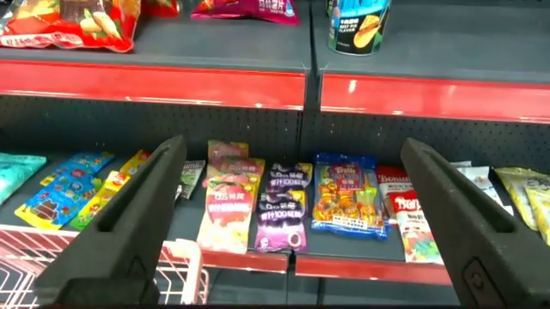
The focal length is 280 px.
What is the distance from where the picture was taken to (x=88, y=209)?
64.6 centimetres

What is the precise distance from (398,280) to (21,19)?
2.480ft

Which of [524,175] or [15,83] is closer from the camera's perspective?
[15,83]

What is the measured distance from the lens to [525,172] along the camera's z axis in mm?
756

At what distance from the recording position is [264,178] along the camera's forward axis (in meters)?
0.72

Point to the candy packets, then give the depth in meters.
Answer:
(284, 206), 0.656 meters

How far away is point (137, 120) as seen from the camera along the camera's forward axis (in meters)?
0.73

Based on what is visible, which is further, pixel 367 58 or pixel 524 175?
pixel 524 175

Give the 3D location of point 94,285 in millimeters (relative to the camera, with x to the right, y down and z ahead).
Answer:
(-40, 28, 62)

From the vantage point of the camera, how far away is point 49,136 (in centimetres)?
78.4

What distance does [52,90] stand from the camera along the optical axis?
32.8cm

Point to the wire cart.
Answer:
[25, 257]

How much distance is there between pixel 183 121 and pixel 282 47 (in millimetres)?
455

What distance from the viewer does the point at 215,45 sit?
13.58 inches

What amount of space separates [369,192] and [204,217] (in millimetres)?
388

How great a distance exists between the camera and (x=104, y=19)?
0.32 meters

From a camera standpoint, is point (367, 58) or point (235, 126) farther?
point (235, 126)

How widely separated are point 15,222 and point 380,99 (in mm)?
813

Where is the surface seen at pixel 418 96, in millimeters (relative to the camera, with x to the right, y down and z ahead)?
(149, -68, 290)
